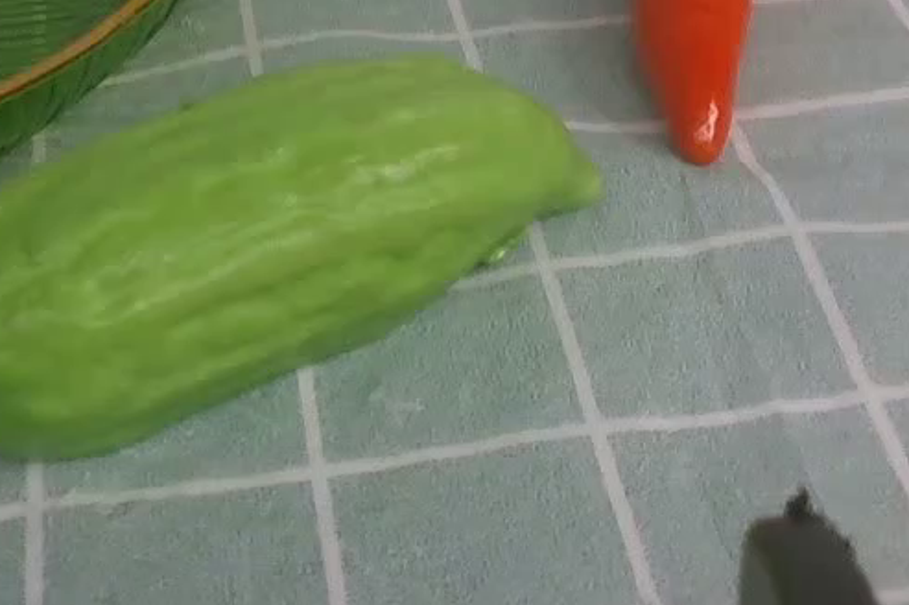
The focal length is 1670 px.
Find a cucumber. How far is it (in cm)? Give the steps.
Location: (227, 240)
Edge pixels: (188, 107), (297, 365)
Size in the image = √((297 − 188)² + (365 − 107)²) = 280 px
Real size ≈ 4.7 cm
Depth = focal length × real size ÷ size in the image = 1670 × 4.7 ÷ 280 = 28.0 cm
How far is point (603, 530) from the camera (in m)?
0.268
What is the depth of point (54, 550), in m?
0.272
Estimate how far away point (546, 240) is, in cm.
32.0
